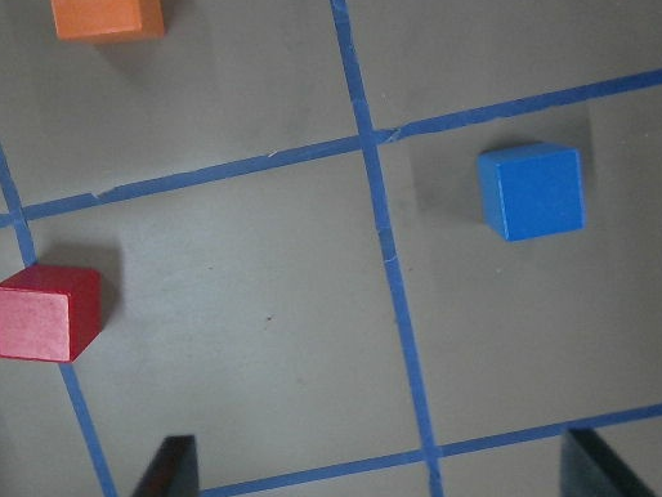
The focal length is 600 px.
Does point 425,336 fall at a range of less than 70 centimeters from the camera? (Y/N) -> Y
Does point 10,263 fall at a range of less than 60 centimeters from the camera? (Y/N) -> Y
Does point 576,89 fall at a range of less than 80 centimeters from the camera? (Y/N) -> Y
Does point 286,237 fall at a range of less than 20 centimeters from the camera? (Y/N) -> N
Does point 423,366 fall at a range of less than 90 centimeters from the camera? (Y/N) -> Y
